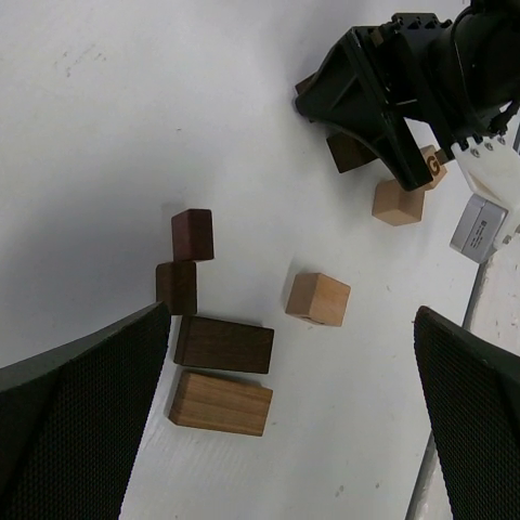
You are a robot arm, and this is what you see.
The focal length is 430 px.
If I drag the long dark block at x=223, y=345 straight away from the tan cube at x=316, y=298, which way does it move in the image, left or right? Left.
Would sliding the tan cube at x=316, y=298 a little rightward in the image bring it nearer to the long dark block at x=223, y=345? No.
